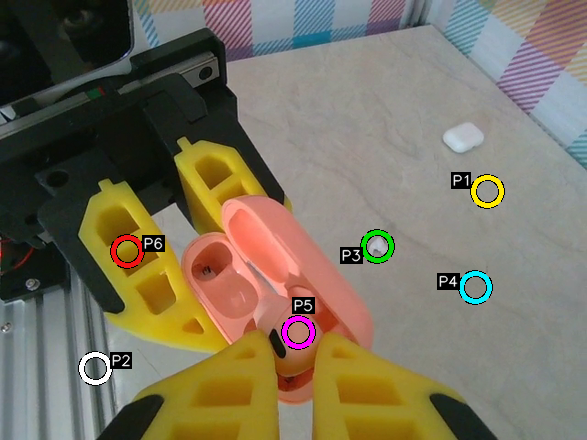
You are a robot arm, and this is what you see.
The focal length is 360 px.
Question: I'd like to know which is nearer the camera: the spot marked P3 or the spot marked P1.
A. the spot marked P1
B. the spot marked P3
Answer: B

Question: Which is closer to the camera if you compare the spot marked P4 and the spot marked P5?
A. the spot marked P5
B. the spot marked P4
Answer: A

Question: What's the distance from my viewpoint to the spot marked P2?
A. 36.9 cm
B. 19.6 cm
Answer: A

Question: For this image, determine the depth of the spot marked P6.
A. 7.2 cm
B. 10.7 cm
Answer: B

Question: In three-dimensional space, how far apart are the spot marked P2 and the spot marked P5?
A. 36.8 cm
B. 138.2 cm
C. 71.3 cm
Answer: A

